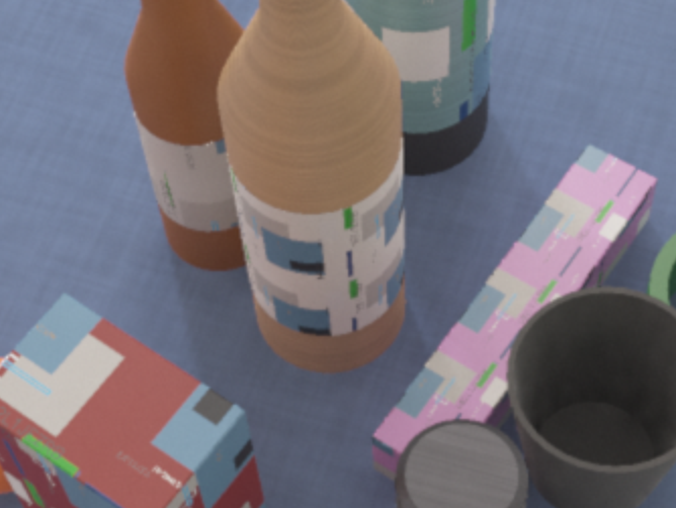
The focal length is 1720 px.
Q: For this image, determine the depth of the bottle at 314,142. Answer in a sentence.
A: I'd estimate 68.7 cm.
Q: For this image, determine the depth of the point at 434,229. Answer in a sentence.
A: I'd estimate 89.3 cm.
Q: For this image, determine the depth of the box at 525,280. Answer in a sentence.
A: I'd estimate 83.2 cm.
Q: For this image, determine the depth of the point at 379,122. Answer in a sentence.
A: I'd estimate 69.7 cm.
Q: For this image, determine the depth of the point at 13,432. Answer in a sentence.
A: I'd estimate 66.4 cm.
Q: For this image, determine the depth of the point at 292,203. Answer in a sentence.
A: I'd estimate 71.9 cm.
Q: Depth estimate for the point at 357,168, please. Tell me briefly.
A: 70.5 cm from the camera.
